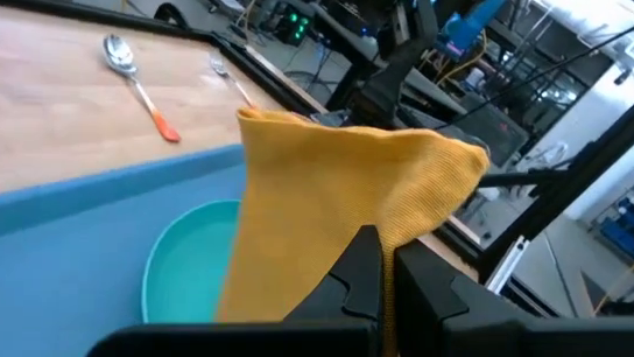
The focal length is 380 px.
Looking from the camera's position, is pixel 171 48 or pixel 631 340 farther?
pixel 171 48

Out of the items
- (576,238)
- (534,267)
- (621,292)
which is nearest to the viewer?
(534,267)

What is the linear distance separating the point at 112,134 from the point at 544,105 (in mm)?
5375

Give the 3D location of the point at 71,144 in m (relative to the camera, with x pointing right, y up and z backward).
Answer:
(-0.235, 0.033, -0.375)

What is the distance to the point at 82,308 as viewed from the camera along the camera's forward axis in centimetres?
26.2

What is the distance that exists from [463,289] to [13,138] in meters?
0.404

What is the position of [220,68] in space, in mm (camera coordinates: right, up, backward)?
(-185, 214, -742)

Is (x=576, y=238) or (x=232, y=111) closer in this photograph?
(x=232, y=111)

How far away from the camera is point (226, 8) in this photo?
171.71 inches

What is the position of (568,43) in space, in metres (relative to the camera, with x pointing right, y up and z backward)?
(3.105, 1.665, -4.394)

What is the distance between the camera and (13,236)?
277mm

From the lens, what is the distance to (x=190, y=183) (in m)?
0.425

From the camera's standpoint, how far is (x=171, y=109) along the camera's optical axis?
0.528 metres

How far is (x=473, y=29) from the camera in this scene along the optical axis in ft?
5.130

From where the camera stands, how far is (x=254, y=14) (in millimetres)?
4677

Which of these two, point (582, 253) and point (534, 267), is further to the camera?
point (582, 253)

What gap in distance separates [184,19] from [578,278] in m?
4.691

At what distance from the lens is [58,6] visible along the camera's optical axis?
1.778ft

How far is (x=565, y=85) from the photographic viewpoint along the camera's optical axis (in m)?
4.532

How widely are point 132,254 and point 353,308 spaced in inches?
11.83

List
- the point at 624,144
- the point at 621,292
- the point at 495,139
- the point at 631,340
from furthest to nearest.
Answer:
the point at 621,292, the point at 495,139, the point at 624,144, the point at 631,340

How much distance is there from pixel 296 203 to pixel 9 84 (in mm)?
404

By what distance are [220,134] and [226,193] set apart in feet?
0.439
